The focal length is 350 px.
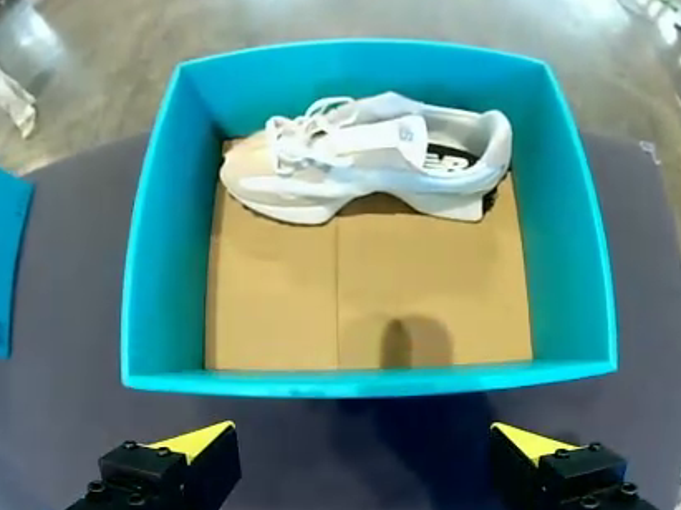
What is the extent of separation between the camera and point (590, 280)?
229mm

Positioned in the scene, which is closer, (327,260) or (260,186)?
(260,186)

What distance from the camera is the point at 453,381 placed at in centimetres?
19.8

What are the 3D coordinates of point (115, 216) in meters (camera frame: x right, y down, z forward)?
(-0.310, -0.064, 0.408)

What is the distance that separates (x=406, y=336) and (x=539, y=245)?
0.169 metres

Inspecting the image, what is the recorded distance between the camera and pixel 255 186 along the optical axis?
32.5 cm

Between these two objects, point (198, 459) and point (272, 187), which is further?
point (272, 187)

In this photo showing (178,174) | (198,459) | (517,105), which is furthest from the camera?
(517,105)

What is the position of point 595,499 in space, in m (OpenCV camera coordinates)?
(0.058, 0.053, 0.048)

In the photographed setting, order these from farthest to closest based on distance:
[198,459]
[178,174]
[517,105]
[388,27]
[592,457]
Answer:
[388,27] → [517,105] → [178,174] → [198,459] → [592,457]

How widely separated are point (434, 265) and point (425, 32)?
67.45 inches

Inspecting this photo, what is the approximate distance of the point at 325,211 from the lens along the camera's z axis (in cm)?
35.3

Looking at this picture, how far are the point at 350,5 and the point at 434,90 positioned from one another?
71.48 inches

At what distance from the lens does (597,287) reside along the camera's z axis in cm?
22.0

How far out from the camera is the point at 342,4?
5.371 ft

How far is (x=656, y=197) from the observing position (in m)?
0.378

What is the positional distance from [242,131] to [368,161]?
0.658ft

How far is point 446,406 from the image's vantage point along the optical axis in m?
0.321

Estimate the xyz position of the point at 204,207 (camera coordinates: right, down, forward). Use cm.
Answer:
(-15.0, -5.5, 36.4)

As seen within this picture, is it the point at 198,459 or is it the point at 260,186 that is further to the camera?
the point at 260,186

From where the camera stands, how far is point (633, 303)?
1.099ft

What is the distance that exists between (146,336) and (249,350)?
0.123 meters

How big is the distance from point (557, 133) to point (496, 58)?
0.305ft
